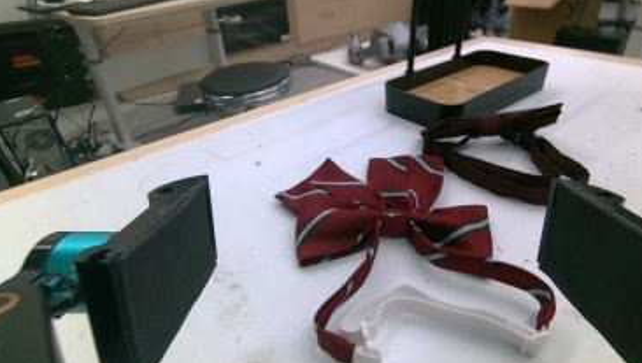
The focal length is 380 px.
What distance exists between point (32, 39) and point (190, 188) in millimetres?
2532

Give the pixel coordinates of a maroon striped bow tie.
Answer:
(388, 206)

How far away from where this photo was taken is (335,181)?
0.295m

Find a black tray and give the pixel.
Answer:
(456, 100)

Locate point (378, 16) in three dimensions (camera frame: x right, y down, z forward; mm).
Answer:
(484, -1397, 3162)

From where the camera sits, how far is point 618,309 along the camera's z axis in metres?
0.071

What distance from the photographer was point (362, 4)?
3018 millimetres

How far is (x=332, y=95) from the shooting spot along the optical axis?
0.470 m

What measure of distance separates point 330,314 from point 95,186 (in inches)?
9.67

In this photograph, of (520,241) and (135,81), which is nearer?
(520,241)

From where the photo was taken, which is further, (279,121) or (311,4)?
(311,4)

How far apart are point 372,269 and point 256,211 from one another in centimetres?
10.0

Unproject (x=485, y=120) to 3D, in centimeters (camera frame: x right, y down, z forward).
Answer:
(14.3, -5.4, 32.4)

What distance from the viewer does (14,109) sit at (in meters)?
1.387

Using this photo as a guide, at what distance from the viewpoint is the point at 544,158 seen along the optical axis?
289 millimetres

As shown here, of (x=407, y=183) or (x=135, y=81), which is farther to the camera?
(x=135, y=81)

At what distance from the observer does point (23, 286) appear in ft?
0.210

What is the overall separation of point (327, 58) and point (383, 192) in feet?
8.747

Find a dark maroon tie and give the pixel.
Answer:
(502, 153)

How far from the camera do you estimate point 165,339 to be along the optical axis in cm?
7.4
